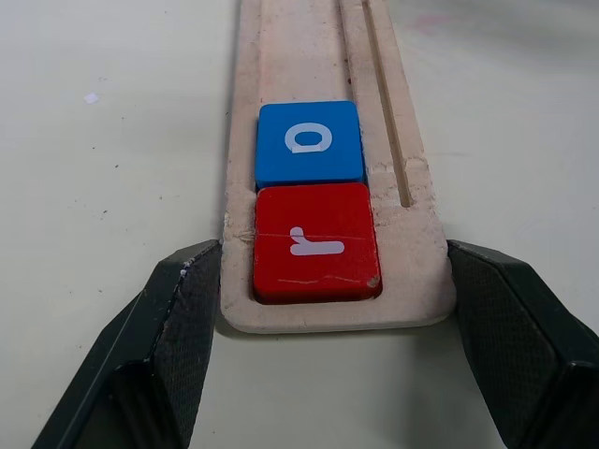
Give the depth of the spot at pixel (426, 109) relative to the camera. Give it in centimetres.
12.9 centimetres
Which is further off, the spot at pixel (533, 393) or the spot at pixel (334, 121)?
the spot at pixel (334, 121)
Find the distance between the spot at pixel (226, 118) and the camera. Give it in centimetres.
13.3 centimetres
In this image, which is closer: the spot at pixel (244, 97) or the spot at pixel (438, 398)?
the spot at pixel (438, 398)
